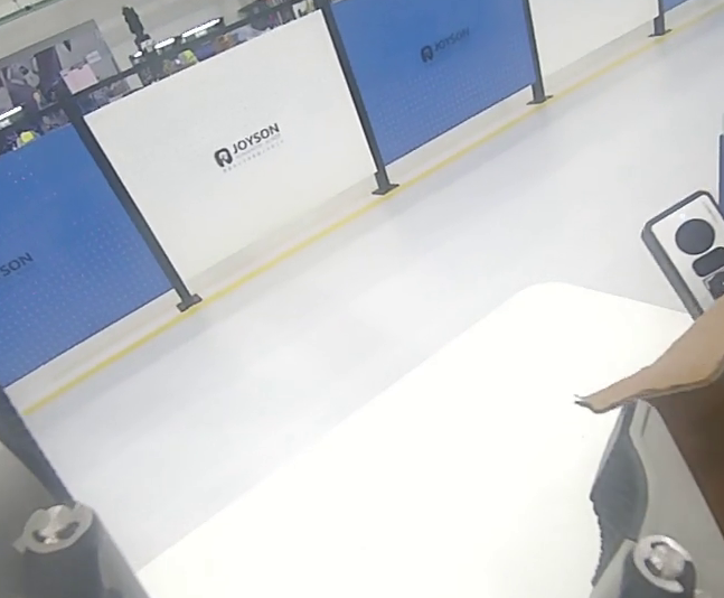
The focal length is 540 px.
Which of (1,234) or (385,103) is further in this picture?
(385,103)

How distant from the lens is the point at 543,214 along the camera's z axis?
8.476 ft

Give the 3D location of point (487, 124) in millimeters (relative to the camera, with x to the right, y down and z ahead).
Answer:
(870, -1195, 3898)

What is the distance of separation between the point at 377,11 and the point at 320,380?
2.33m

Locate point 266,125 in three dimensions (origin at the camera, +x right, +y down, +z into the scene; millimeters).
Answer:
(-540, -973, 3200)

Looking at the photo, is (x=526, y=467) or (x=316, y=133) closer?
(x=526, y=467)

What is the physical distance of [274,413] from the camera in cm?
199.3

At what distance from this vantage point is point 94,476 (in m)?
2.07

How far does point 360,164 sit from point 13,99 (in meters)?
3.19

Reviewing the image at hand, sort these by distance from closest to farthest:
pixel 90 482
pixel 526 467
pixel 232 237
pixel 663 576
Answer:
1. pixel 663 576
2. pixel 526 467
3. pixel 90 482
4. pixel 232 237

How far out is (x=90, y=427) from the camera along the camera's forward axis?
2.45 m

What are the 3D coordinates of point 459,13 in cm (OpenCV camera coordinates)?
(60.3, -175.3, 354.8)

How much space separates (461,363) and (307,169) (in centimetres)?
284.3

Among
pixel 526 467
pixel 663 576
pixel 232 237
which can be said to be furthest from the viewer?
pixel 232 237

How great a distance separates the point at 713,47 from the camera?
370.5 cm

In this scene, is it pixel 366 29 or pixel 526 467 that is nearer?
pixel 526 467

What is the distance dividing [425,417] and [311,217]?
9.782 ft

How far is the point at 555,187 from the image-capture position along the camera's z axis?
2.78 metres

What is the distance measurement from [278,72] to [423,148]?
107.8 centimetres

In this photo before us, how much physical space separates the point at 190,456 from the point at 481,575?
67.87 inches

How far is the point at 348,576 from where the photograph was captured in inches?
19.21

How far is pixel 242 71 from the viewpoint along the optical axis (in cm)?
306.1

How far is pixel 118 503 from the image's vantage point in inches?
73.90
